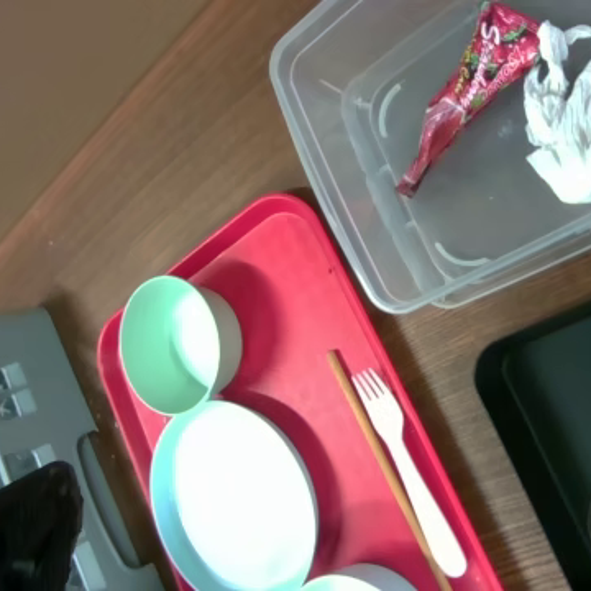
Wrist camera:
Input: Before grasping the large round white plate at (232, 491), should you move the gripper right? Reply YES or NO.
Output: NO.
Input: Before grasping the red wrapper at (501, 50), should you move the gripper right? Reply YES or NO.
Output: YES.
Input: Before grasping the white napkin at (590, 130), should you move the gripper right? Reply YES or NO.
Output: YES.
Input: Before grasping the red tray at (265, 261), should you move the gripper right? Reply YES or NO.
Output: NO.
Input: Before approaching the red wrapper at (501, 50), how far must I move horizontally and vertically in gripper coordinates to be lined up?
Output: Right by 0.11 m / up by 0.07 m.
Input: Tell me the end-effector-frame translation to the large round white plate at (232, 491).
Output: Left by 0.09 m / down by 0.29 m / forward by 0.29 m.
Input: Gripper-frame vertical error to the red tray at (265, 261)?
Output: Down by 0.09 m.
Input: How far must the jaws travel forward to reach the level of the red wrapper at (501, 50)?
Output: 0.30 m.
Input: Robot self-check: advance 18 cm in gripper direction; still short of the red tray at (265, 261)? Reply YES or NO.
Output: YES.
